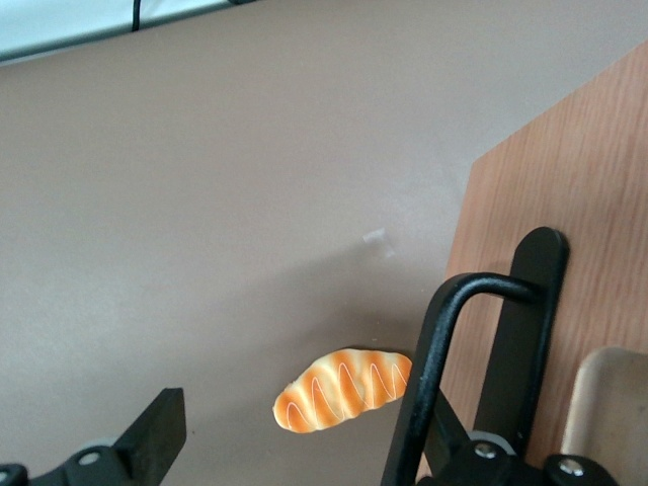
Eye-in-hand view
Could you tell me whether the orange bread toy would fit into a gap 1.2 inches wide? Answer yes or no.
no
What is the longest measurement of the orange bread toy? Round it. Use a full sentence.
The longest visible dimension of the orange bread toy is 5 inches.
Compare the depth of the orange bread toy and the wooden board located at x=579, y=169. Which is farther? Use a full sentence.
Measured from the camera, the farther of the orange bread toy and the wooden board located at x=579, y=169 is the orange bread toy.
